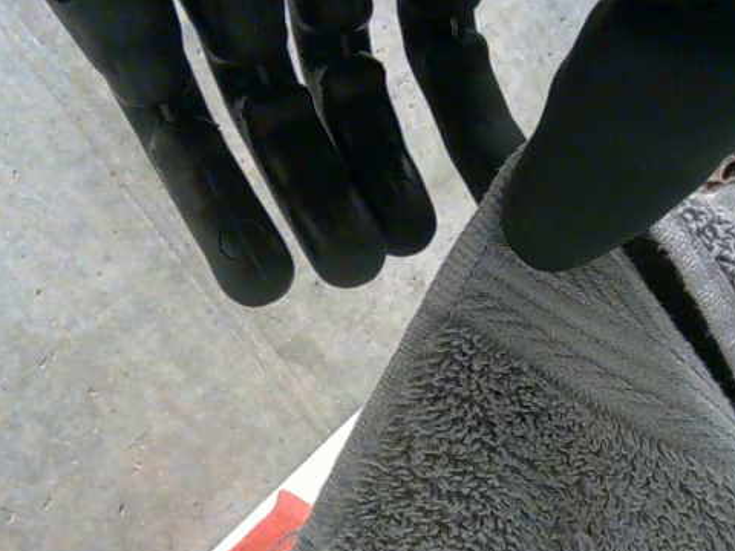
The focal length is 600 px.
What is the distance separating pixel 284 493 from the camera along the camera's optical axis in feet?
2.082

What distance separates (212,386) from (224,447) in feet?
0.225

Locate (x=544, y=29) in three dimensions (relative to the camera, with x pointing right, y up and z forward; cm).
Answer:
(28.3, 39.3, 94.4)

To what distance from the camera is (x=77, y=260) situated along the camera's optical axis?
625 mm

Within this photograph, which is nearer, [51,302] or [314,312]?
[51,302]

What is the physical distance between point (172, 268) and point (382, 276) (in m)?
0.254

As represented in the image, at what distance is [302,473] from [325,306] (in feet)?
0.639

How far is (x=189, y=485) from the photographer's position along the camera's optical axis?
648 mm

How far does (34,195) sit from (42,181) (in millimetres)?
16

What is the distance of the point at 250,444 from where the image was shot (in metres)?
0.680

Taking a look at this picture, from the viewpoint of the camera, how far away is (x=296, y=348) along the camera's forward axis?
71.6 cm

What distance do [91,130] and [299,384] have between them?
352mm

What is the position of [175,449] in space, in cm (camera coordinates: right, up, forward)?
(-20.1, -18.3, 64.6)

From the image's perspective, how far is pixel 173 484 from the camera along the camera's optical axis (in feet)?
2.104

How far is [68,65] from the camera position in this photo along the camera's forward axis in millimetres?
641

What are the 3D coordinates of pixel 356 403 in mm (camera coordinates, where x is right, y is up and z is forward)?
(-13, -157, 741)

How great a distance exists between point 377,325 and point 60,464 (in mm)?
370

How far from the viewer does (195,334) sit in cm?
66.7

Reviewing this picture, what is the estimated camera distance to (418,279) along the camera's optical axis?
0.800 meters
